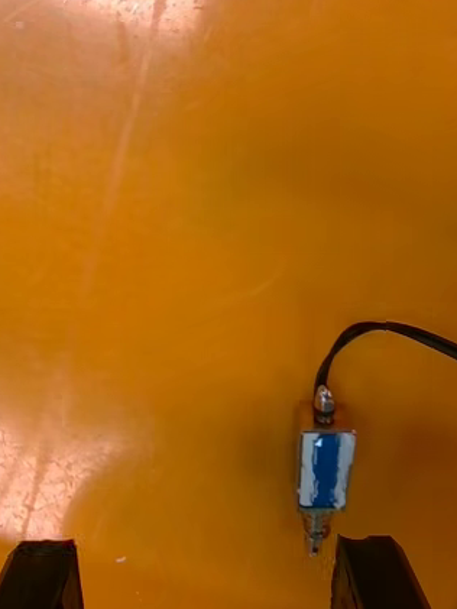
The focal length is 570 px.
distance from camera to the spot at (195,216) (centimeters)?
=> Roughly 15.8 cm.
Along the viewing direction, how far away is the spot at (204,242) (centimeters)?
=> 16.0 cm from the camera.
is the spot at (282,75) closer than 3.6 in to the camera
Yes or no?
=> no
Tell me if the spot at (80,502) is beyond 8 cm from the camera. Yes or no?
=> yes
